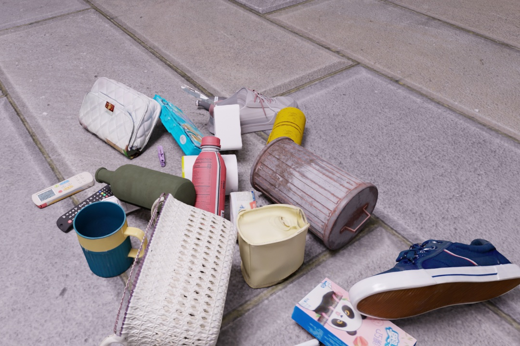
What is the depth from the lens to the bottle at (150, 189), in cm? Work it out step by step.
Edges: (94, 175), (195, 201)
Physical size across the line of sight ≈ 18.6 cm
Size in pixels = √((195 − 94)² + (201 − 175)²) = 104 px
Focal length ≈ 440 px
Depth = focal length × physical size ÷ size in pixels = 440 × 18.6 ÷ 104 = 78.7 cm
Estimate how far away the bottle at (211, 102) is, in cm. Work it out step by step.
Edges: (195, 102), (226, 98)
Physical size across the line of sight ≈ 7.8 cm
Size in pixels = √((226 − 195)² + (102 − 98)²) = 31 px
Depth = focal length × physical size ÷ size in pixels = 440 × 7.8 ÷ 31 = 110.7 cm
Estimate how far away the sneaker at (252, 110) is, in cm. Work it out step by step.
Edges: (212, 102), (297, 103)
Physical size across the line of sight ≈ 20.2 cm
Size in pixels = √((297 − 212)² + (103 − 102)²) = 85 px
Depth = focal length × physical size ÷ size in pixels = 440 × 20.2 ÷ 85 = 104.6 cm
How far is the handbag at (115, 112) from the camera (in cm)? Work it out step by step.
Edges: (83, 98), (151, 133)
Physical size across the line of sight ≈ 17.4 cm
Size in pixels = √((151 − 83)² + (133 − 98)²) = 76 px
Depth = focal length × physical size ÷ size in pixels = 440 × 17.4 ÷ 76 = 100.7 cm
